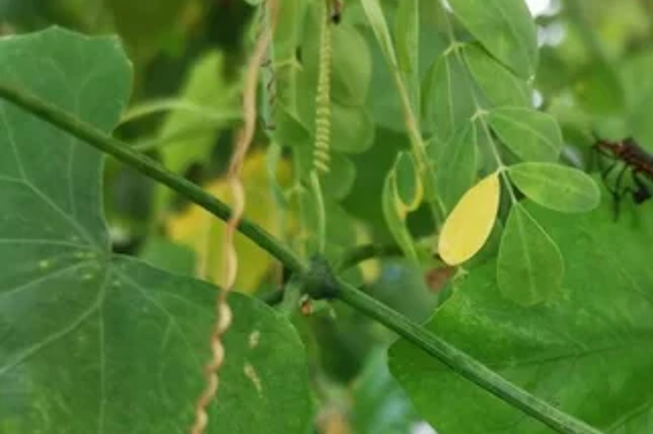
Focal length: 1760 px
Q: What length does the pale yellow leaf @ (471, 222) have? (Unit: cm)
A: 1.7 cm.
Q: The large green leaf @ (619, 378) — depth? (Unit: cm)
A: 30.4 cm.
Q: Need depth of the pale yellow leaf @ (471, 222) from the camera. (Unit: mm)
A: 287 mm.
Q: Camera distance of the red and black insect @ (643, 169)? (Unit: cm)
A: 32.3 cm.
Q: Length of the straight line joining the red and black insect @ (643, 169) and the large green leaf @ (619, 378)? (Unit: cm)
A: 4.3 cm.
